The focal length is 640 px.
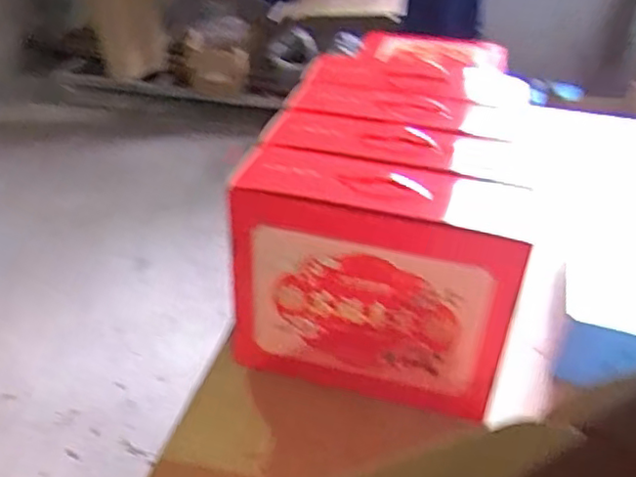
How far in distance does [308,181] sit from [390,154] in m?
0.128

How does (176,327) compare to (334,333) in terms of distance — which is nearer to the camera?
(334,333)

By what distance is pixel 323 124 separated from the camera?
852mm

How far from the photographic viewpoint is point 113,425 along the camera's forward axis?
5.334 feet

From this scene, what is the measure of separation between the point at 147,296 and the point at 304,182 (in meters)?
1.466

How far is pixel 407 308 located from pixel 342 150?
21.4cm

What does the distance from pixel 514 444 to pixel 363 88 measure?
2.153 ft

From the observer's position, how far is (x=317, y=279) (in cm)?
74.0

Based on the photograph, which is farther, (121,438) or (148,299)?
(148,299)

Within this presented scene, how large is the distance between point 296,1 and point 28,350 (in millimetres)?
1750

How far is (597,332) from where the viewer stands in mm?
781

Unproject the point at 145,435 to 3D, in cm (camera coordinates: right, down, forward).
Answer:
(-43.8, 49.9, 161.2)

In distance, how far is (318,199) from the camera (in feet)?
2.290

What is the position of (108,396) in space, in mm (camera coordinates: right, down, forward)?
(-558, 421, 1698)

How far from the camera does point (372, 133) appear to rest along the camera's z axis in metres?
0.831

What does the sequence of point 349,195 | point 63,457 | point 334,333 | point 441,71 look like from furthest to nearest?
point 63,457
point 441,71
point 334,333
point 349,195

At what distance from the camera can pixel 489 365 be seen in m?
0.741

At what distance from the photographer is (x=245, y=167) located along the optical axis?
734 mm

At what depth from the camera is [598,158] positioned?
1.409 meters

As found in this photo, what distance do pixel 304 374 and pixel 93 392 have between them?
3.543ft

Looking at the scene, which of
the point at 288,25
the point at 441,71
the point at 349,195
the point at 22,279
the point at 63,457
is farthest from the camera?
the point at 288,25

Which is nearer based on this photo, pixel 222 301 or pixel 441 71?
pixel 441 71

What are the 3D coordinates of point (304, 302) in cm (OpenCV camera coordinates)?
(-1.6, 7.7, 76.3)
